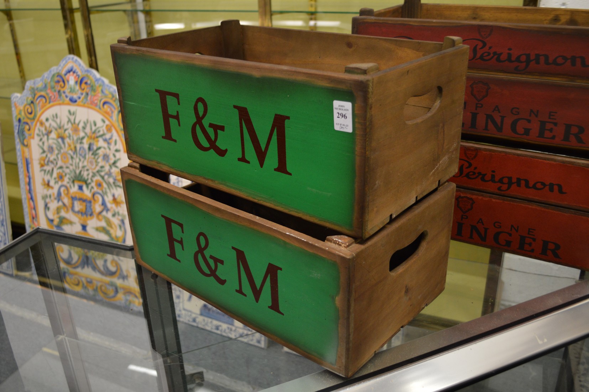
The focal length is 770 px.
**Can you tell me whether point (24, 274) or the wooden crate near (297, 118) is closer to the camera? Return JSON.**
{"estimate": "wooden crate near (297, 118)"}

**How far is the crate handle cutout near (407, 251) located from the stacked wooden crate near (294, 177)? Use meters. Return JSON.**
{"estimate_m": 0.33}

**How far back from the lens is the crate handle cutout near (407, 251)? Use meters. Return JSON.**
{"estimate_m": 1.37}

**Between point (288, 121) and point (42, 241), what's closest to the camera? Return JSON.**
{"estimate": "point (288, 121)"}

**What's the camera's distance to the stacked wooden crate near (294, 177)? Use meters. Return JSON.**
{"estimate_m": 1.14}

